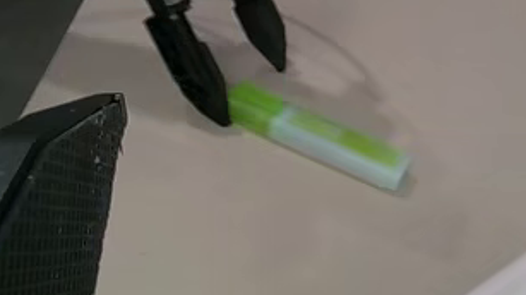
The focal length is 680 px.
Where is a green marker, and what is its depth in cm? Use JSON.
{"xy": [322, 141], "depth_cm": 37.0}
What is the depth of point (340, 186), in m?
0.361
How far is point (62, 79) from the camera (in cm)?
38.9
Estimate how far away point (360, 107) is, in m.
0.427
